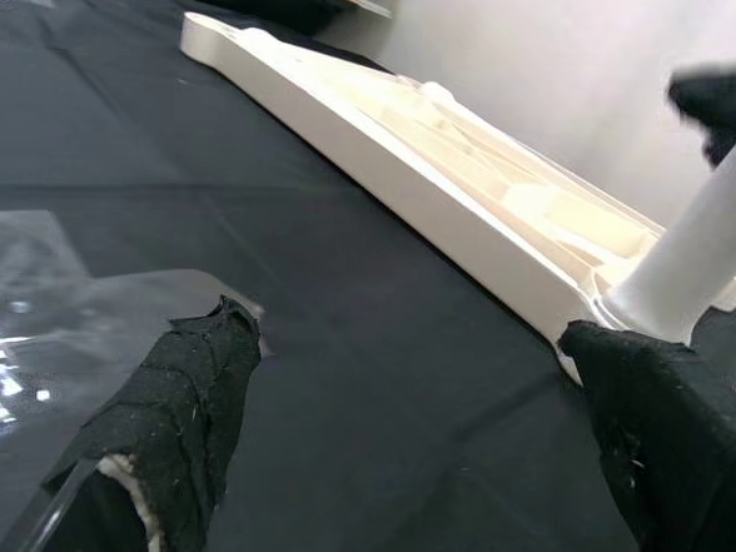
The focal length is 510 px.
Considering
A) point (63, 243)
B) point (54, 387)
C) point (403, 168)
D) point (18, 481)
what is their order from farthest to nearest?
point (403, 168), point (63, 243), point (54, 387), point (18, 481)

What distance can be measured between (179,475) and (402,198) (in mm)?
263

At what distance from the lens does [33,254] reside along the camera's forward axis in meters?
0.167

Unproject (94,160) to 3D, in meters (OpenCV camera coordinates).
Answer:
(-0.124, -0.052, 0.235)

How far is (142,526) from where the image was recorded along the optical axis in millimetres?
62

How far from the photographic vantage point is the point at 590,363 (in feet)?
0.304

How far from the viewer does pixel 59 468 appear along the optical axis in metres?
0.057

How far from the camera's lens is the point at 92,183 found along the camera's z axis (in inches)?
8.56

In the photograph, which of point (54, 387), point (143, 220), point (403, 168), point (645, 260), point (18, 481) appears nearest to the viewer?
point (18, 481)

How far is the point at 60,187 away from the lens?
0.678 feet

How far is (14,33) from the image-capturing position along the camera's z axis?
330mm

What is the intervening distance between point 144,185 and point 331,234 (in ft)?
0.296

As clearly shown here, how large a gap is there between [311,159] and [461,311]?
0.528 ft

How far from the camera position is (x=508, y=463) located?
16.9 cm

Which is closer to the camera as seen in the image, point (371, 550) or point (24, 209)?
point (371, 550)

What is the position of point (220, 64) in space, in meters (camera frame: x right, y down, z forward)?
(-0.122, -0.176, 0.425)

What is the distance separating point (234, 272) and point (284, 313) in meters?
0.028

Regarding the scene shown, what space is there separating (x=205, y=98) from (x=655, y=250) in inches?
12.12

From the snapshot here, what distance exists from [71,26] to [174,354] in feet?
1.366

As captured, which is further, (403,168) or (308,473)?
(403,168)

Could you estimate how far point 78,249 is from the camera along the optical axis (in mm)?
177

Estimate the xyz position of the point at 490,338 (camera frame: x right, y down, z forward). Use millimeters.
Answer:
(58, 29, 238)

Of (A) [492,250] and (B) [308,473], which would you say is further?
(A) [492,250]
